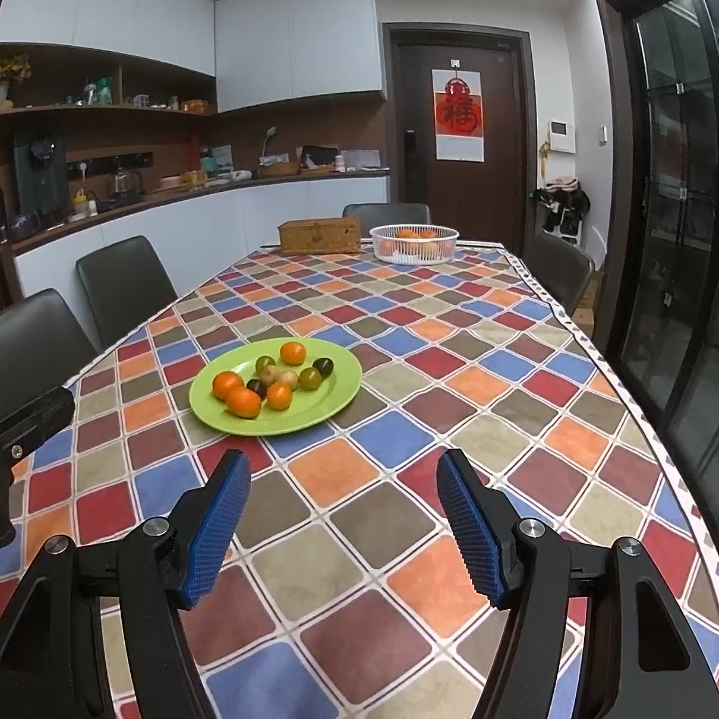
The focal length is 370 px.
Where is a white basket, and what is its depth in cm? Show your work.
Pixel: (396, 251)
Endpoints: (373, 244), (456, 244)
Apparent span = 456 − 373 = 83 px
Actual span ≈ 23.1 cm
Depth = focal length × actual span / apparent span = 370 × 23.1 / 83 = 103.0 cm
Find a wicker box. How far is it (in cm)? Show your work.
Pixel: (330, 235)
Endpoints: (280, 237), (360, 234)
Apparent span = √((360 − 280)² + (237 − 234)²) = 80 px
Actual span ≈ 25.1 cm
Depth = focal length × actual span / apparent span = 370 × 25.1 / 80 = 116.1 cm
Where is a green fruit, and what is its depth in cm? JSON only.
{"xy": [309, 379], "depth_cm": 44.2}
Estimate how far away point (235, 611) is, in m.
0.211
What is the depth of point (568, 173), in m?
1.838
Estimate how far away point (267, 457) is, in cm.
35.7
